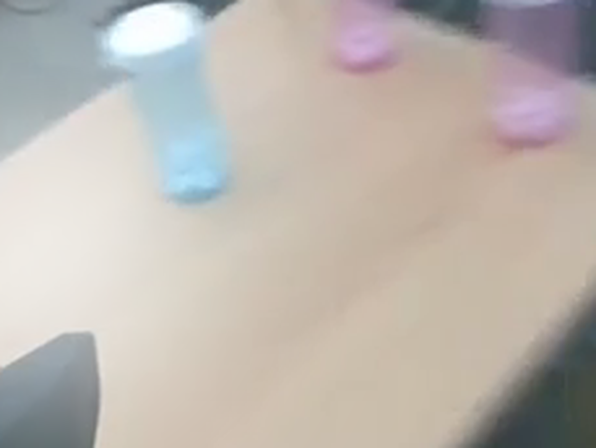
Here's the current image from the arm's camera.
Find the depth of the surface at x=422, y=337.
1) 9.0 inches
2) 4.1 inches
1
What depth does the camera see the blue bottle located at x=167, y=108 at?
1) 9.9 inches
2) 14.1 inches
1
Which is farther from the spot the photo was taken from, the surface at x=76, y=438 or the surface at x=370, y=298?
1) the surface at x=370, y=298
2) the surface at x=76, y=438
1
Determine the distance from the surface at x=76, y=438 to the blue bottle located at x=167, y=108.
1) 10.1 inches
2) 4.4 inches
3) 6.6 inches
3
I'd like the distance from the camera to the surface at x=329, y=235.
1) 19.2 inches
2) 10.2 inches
2
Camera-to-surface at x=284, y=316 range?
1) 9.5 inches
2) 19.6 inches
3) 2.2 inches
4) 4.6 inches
1
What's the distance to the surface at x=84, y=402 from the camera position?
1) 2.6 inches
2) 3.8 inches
2
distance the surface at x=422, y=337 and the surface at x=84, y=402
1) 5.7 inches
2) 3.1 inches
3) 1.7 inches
1
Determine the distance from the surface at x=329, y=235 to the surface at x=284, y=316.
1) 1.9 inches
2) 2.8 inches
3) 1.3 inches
3
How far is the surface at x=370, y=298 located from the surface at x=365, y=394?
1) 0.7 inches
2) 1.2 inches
2
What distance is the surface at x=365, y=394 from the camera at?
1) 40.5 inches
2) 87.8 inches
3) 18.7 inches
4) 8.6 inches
4
